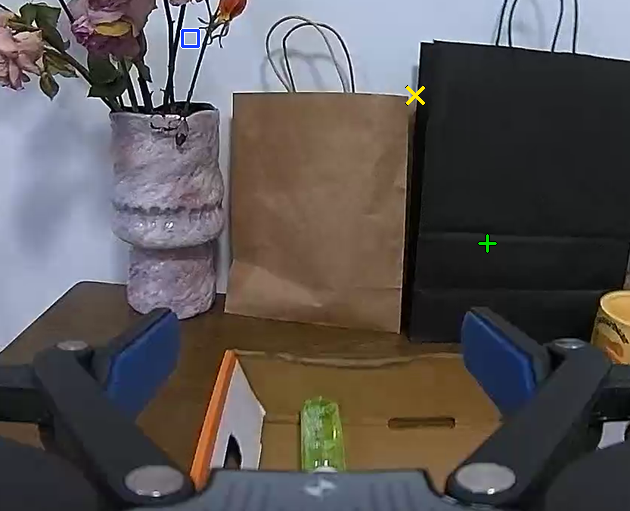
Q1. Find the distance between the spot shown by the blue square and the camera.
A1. Somewhere near 64.7cm.

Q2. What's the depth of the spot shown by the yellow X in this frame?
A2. Somewhere near 65.3cm.

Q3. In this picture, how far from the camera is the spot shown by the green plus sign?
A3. I'd estimate 59.3cm.

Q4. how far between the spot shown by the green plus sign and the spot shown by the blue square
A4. About 42.9cm, straight-line.

